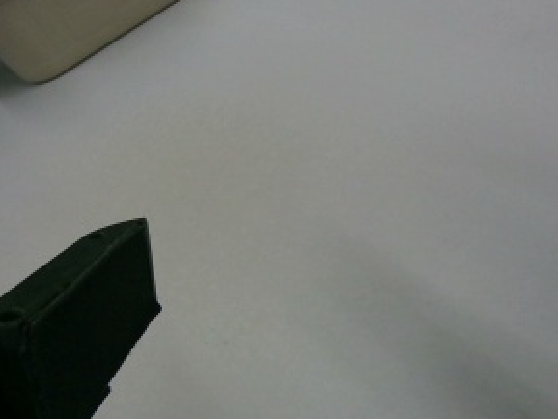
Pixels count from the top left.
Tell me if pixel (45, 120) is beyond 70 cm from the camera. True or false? False.
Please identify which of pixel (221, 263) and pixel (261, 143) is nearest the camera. pixel (221, 263)
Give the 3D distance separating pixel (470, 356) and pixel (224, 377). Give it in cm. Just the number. 9.0
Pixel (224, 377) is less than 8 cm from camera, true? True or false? False.
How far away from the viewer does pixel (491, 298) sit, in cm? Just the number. 14.6
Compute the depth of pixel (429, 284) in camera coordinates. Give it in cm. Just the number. 15.7
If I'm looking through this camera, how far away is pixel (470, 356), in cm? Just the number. 13.7
